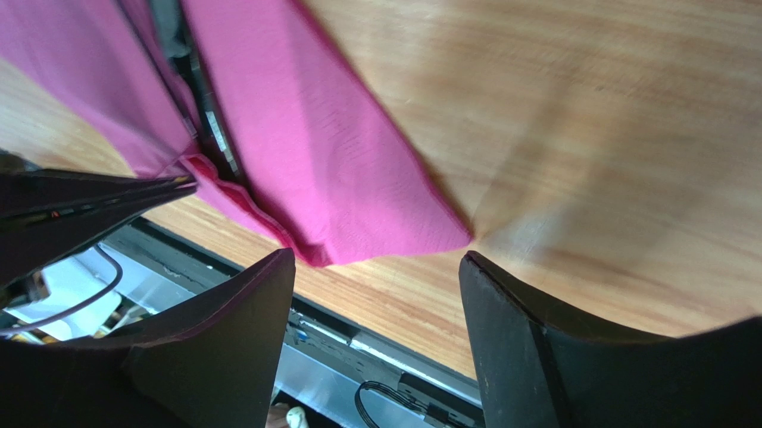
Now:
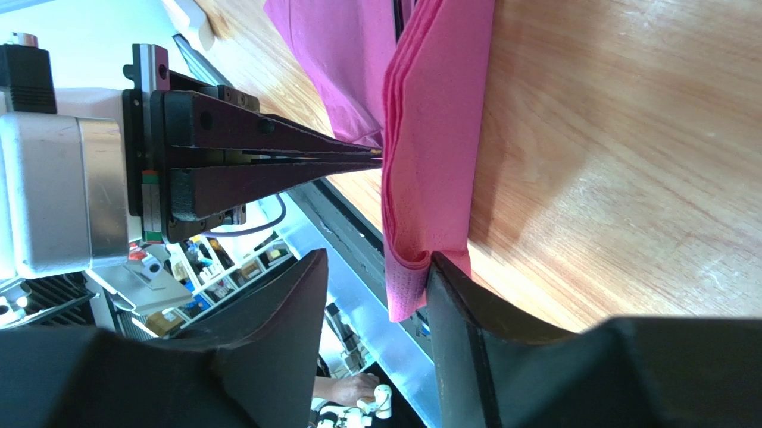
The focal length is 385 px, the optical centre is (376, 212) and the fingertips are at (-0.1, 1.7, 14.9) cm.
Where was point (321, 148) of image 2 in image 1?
[112, 191]
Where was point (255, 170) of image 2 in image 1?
[31, 234]
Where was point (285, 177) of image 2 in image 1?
[77, 231]
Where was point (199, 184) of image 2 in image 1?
out of view
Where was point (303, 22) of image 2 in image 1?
[53, 61]
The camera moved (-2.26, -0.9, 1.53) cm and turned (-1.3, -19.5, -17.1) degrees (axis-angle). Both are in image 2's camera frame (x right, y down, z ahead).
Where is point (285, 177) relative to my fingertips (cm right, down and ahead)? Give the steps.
In image 1: (77, 231)
Lens distortion: small, but the shift is too small to rely on once the turn is undone
Estimated depth: about 19.4 cm
Right of the camera = (x - centre x) * depth / focal length = (285 - 376) * 19.4 / 385 = -4.6 cm
Down from the camera = (y - centre y) * depth / focal length = (177 - 212) * 19.4 / 385 = -1.8 cm
Offset = (right, down, depth) - fingertips = (-4.6, -1.8, 19.4) - (-0.1, 1.7, 14.9) = (-4.5, -3.5, 4.5) cm
Is that point where the fingertips would close? no
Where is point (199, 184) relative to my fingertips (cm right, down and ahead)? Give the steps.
In image 1: out of view, so can't triangulate
Estimated depth: about 15.5 cm
Right of the camera = (x - centre x) * depth / focal length = (199 - 376) * 15.5 / 385 = -7.1 cm
Down from the camera = (y - centre y) * depth / focal length = (184 - 212) * 15.5 / 385 = -1.1 cm
Offset = (right, down, depth) - fingertips = (-7.1, -1.1, 15.5) - (-0.1, 1.7, 14.9) = (-7.0, -2.8, 0.6) cm
Is that point where the fingertips would close? no
